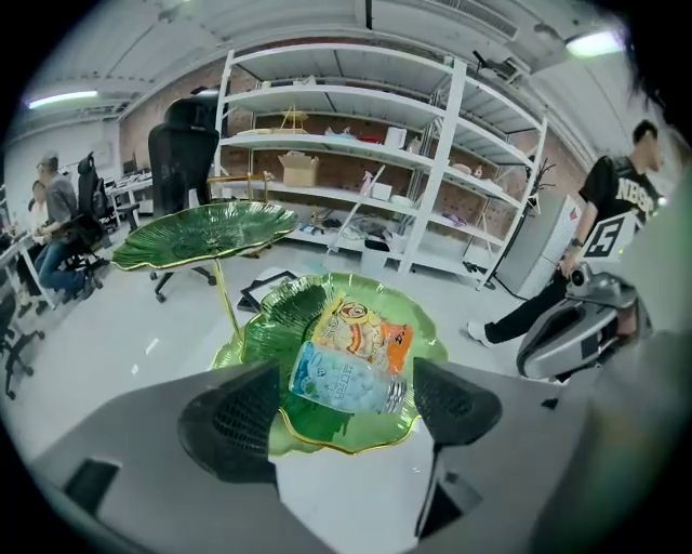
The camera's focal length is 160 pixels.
orange packet in view = yep
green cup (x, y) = no green cup in view
farther item, the spot at (306, 241) vs the spot at (417, 302) = the spot at (306, 241)
blue packet pixel = (346, 378)
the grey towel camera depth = not in this picture
